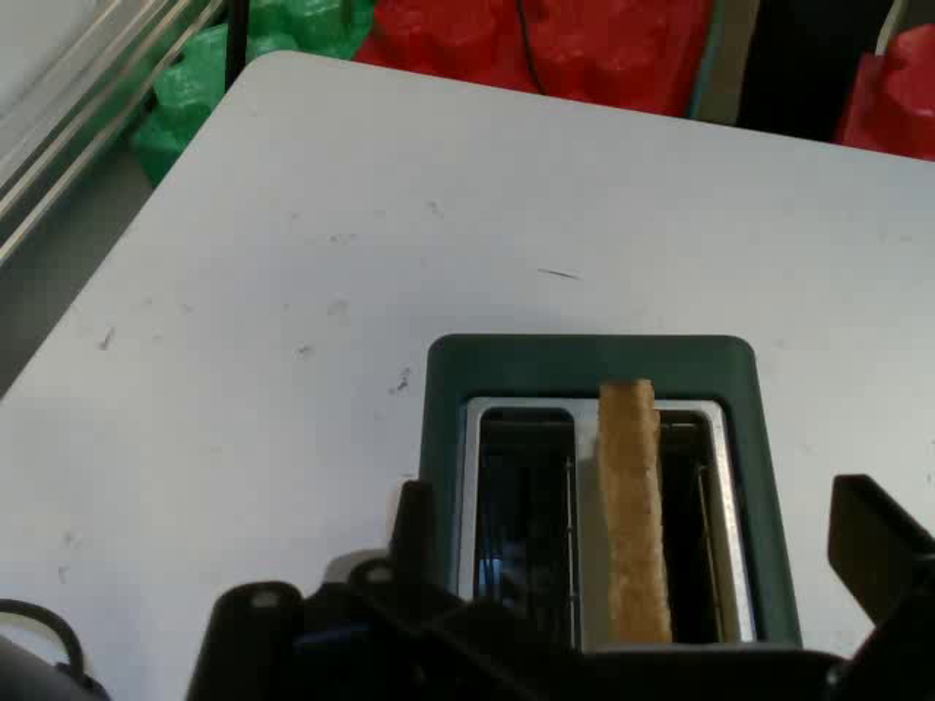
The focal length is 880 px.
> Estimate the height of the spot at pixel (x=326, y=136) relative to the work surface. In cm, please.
Around 0.0 cm
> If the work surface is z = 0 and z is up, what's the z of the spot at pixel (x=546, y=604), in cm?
Around 7.9 cm
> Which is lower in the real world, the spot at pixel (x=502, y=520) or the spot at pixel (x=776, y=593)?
The spot at pixel (x=502, y=520)
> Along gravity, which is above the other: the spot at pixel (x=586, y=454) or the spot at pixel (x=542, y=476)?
The spot at pixel (x=586, y=454)
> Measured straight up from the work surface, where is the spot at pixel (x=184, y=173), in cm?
Around 0.0 cm
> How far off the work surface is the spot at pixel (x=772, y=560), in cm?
Around 15.8 cm
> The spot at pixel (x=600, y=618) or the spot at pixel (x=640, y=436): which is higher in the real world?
The spot at pixel (x=640, y=436)
